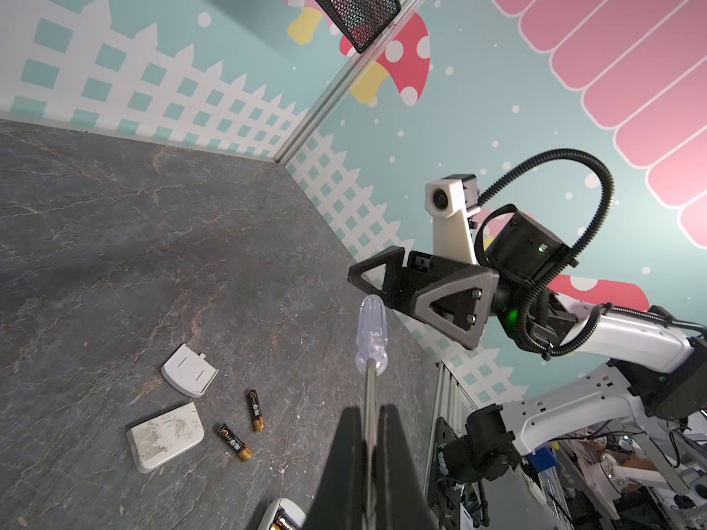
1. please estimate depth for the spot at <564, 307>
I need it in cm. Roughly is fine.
38 centimeters from the camera.
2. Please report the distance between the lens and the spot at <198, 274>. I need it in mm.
About 422 millimeters from the camera.
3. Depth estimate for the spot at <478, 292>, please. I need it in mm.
About 250 millimeters.
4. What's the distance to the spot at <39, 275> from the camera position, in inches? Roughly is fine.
Close to 11 inches.
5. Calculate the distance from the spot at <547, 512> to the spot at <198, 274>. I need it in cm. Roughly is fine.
Best guess: 100 centimeters.
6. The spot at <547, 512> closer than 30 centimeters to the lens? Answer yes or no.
No
